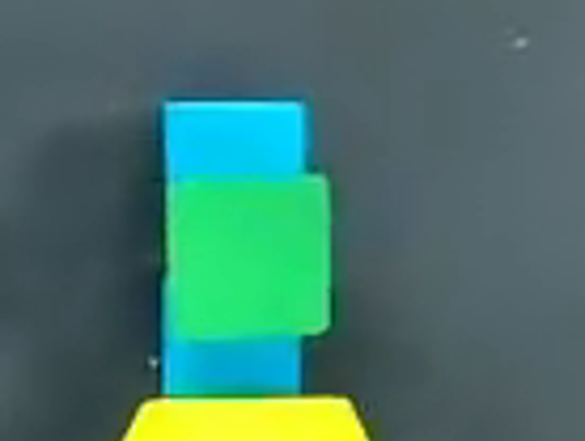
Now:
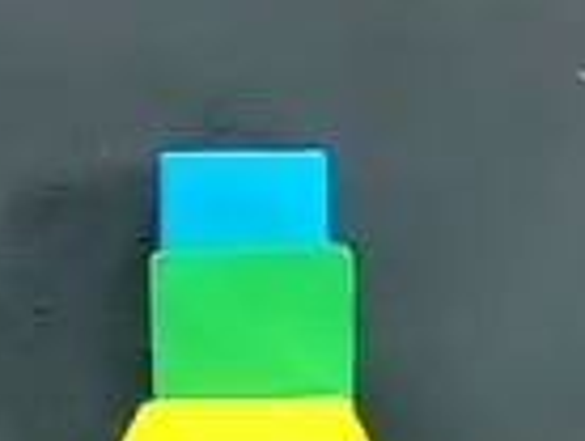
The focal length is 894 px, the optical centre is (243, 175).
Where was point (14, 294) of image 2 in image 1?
[30, 238]
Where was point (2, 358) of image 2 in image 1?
[19, 295]
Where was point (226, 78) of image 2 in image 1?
[216, 49]
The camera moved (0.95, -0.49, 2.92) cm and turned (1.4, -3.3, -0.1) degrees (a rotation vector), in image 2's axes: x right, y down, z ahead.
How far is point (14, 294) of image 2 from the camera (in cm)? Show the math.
Match in image 1: (30, 238)
Lens distortion: too large to triangulate
Depth by eye ≈ 18.8 cm
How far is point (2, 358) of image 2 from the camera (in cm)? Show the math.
Match in image 1: (19, 295)
Lens distortion: too large to triangulate
Depth by eye ≈ 18.7 cm
